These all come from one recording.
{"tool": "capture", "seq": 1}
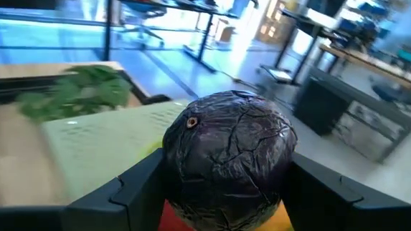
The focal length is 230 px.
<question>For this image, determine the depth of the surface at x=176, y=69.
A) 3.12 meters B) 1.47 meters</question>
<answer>A) 3.12 meters</answer>
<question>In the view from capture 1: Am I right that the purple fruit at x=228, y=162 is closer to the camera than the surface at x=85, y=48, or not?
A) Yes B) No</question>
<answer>A) Yes</answer>
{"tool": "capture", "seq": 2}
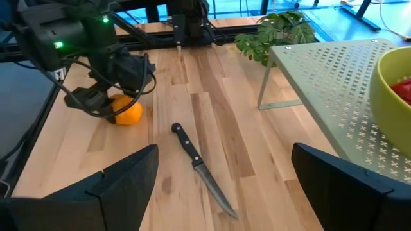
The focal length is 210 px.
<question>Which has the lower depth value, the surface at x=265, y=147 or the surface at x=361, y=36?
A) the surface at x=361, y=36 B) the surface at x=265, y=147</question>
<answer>B) the surface at x=265, y=147</answer>
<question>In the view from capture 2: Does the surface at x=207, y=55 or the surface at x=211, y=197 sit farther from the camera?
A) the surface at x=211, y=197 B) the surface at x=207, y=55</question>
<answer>B) the surface at x=207, y=55</answer>
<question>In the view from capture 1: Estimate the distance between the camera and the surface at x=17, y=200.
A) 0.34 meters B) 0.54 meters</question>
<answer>A) 0.34 meters</answer>
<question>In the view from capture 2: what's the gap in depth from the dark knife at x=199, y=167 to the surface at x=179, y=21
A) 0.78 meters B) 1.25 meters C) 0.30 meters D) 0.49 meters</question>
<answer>C) 0.30 meters</answer>
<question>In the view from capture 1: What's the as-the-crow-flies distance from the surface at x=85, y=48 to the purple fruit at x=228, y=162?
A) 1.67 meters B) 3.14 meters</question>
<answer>B) 3.14 meters</answer>
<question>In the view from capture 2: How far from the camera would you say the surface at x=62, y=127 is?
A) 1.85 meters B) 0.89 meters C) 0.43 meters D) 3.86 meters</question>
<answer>C) 0.43 meters</answer>
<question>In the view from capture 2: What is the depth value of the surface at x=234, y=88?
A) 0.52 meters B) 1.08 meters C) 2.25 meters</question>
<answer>A) 0.52 meters</answer>
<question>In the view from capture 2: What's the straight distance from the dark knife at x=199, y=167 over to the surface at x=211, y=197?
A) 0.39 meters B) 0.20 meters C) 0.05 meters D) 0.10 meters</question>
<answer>C) 0.05 meters</answer>
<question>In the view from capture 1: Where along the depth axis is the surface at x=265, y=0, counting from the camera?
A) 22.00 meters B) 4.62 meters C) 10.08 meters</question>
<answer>B) 4.62 meters</answer>
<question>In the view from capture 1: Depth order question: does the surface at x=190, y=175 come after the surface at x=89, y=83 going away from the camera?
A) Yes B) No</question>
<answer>B) No</answer>
